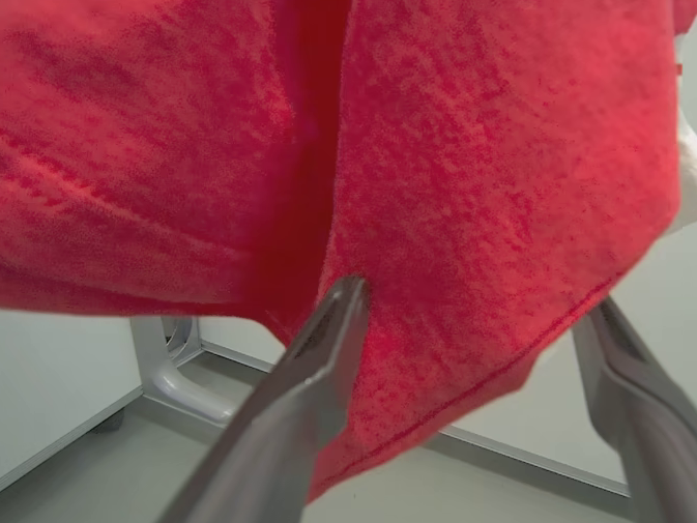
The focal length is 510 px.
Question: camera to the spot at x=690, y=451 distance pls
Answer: 2.4 inches

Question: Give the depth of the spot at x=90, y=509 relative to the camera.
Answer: 28.9 inches

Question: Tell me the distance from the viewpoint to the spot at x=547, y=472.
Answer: 30.2 inches

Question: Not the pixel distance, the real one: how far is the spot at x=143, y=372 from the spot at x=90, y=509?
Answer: 7.2 inches

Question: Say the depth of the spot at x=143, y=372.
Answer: 31.9 inches

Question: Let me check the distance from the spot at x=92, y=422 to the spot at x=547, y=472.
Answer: 26.2 inches

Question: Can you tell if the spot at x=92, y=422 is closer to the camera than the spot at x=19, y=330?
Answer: no

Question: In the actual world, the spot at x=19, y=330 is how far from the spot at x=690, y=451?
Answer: 27.9 inches

